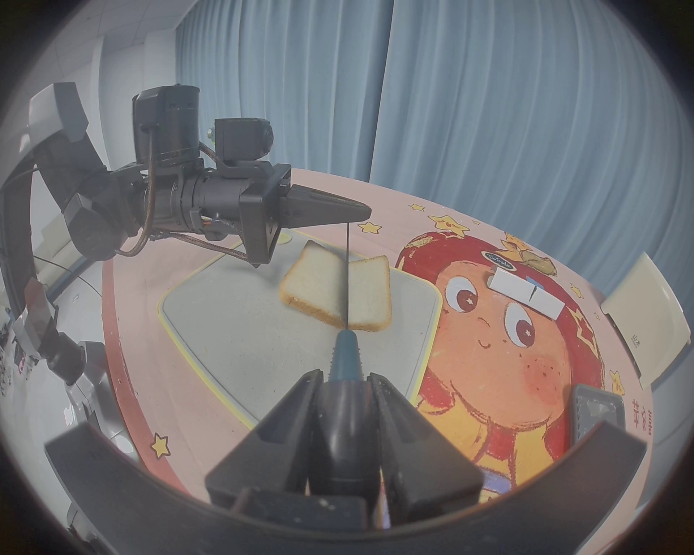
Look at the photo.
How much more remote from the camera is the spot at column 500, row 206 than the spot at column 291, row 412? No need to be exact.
approx. 59 cm
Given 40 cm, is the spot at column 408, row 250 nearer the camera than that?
yes
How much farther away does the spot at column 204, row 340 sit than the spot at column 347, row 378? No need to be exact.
approx. 6 cm
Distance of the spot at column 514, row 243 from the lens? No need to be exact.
approx. 31 cm
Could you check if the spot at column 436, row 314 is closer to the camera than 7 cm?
no
